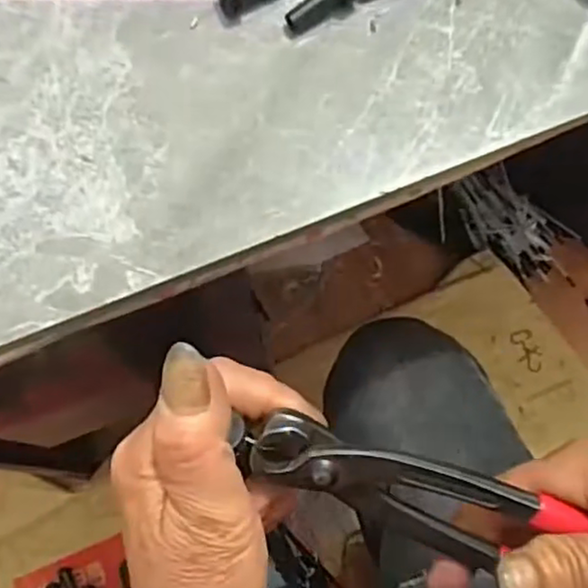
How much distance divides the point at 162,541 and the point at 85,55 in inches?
10.29

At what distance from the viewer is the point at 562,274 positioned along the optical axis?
1170mm

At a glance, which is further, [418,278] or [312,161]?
[418,278]

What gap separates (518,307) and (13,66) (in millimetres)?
953

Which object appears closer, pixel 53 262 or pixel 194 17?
pixel 53 262

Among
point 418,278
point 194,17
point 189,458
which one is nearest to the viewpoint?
point 189,458

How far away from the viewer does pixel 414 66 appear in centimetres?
36.2

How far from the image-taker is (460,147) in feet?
1.131

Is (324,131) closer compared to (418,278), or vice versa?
(324,131)

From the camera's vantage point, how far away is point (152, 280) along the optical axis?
327 mm

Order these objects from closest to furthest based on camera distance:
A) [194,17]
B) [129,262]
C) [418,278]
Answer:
[129,262] < [194,17] < [418,278]

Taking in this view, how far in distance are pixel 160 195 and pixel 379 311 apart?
0.863 meters

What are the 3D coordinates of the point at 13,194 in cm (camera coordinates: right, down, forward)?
(-13.8, -4.8, 34.4)

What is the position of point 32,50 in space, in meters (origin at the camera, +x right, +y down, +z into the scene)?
(-0.135, -0.125, 0.369)

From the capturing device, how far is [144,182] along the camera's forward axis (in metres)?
0.344

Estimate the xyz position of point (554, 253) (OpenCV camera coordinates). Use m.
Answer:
(0.448, -0.066, 1.169)

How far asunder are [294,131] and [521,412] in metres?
0.891

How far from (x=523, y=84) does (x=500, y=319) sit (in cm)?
84.4

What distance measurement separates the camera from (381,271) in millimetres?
1177

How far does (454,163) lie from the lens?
342mm

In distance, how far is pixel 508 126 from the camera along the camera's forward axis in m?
0.350

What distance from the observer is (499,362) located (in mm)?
1135

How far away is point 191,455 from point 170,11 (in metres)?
0.258
